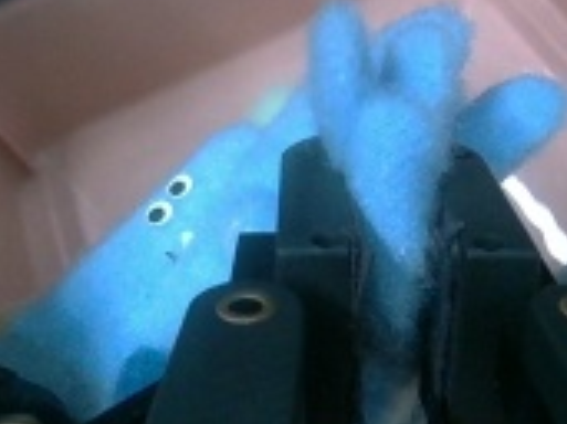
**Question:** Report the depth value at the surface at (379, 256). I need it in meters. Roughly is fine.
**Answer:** 0.08 meters

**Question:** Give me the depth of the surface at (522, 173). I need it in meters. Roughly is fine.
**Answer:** 0.27 meters

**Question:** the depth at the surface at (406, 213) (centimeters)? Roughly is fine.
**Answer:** 8 centimeters

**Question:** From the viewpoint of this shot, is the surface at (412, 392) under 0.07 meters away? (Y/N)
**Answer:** N

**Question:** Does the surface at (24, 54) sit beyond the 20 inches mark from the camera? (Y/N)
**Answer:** N

